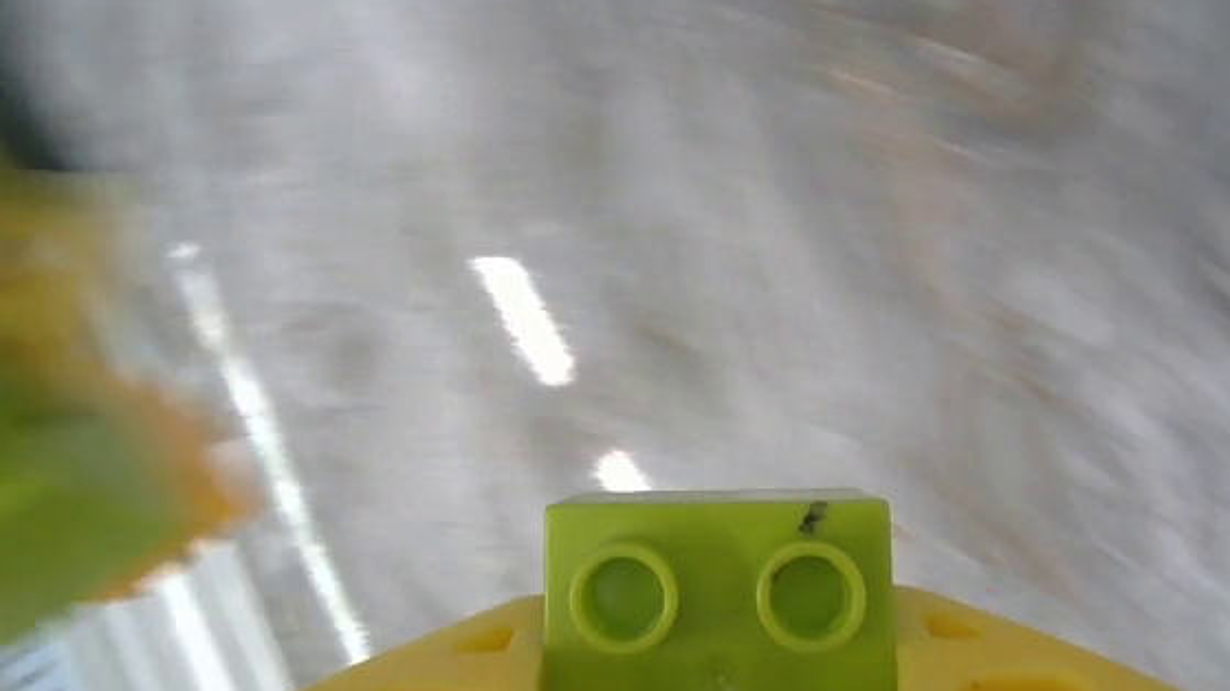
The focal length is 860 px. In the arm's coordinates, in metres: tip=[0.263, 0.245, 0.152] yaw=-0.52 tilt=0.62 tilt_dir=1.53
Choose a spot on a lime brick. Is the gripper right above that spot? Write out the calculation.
Lime brick: pixel (720, 661)
Going straight down, the gripper lands at: (716, 636)
Offset right in the image ≈ 0.006 m
Offset up in the image ≈ 0.002 m
Image right, in the arm's axes = (cos(yaw), sin(yaw)) = (cos(-0.52), sin(-0.52)) = (0.868, -0.497)
Image up, in the arm's axes = (-sin(yaw), cos(yaw)) = (0.497, 0.868)
Move = offset right · image right + offset up · image up = 0.006 · (0.868, -0.497) + 0.002 · (0.497, 0.868) = (0.006, -0.001) m
Target = tip + move = (0.263, 0.245) + (0.006, -0.001) = (0.269, 0.244) m
Distance to move = √(0.006² + (-0.001)²) = 0.006 m
Lined up (within 0.02 m)? 0.006 < 0.02, so yes
